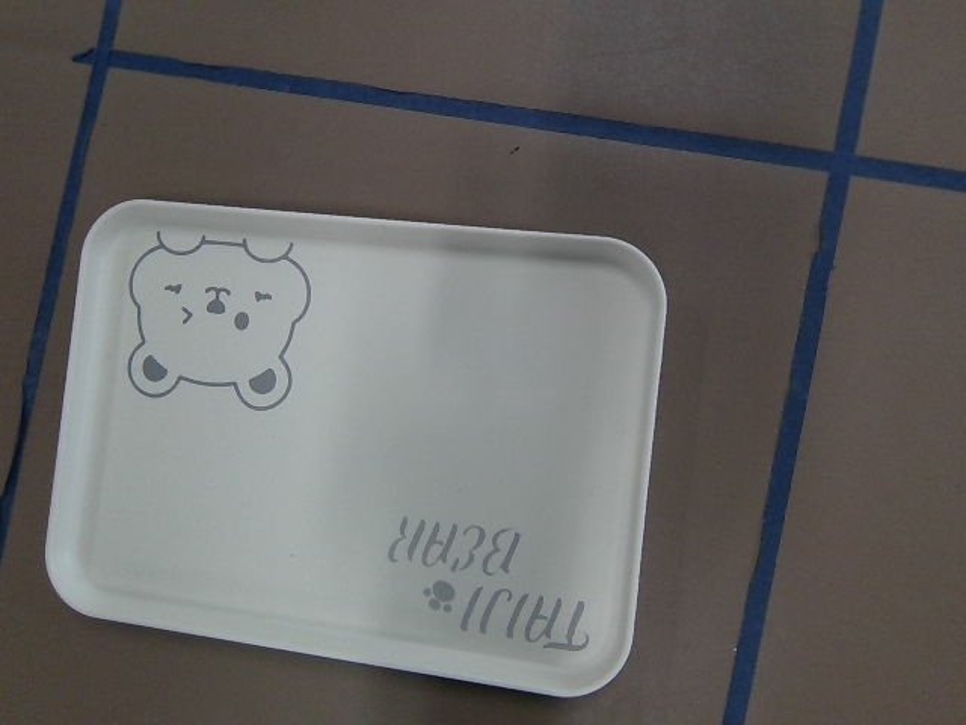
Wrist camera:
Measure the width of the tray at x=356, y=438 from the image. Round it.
31 cm or so.
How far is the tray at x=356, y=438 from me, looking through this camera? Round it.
Roughly 36 cm.
